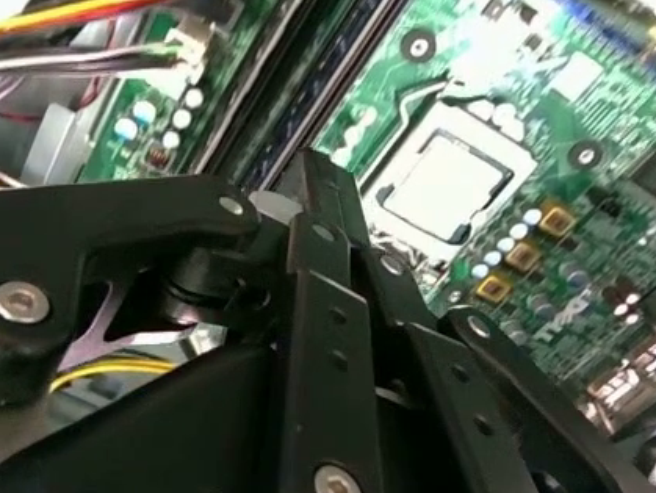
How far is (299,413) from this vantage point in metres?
0.072

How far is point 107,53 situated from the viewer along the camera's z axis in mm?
162

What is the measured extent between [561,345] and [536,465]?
0.606 ft

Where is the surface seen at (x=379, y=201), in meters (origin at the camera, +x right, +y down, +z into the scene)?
(0.019, -0.017, 0.235)

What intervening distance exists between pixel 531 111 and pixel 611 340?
117 millimetres

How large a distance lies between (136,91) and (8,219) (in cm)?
14.0

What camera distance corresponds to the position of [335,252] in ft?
0.398

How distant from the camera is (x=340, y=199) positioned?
0.152 meters

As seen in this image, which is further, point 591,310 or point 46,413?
point 591,310

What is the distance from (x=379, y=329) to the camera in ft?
0.371

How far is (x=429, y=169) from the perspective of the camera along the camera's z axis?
227mm

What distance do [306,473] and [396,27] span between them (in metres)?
0.171

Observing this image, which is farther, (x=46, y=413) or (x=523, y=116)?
(x=523, y=116)

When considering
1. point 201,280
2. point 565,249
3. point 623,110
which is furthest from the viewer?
point 565,249

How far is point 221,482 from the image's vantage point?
68 mm

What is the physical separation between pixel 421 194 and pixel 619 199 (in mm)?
76

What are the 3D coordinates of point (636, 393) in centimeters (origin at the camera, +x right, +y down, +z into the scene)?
(13.4, 6.4, 28.4)

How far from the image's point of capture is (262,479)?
0.067 meters

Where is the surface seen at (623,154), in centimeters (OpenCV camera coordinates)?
(10.6, -3.4, 23.3)

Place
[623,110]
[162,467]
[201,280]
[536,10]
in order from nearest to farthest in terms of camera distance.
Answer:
[162,467] < [201,280] < [536,10] < [623,110]

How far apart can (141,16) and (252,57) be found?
0.139ft

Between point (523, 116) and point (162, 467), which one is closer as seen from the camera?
point (162, 467)

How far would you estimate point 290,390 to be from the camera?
7.6 centimetres
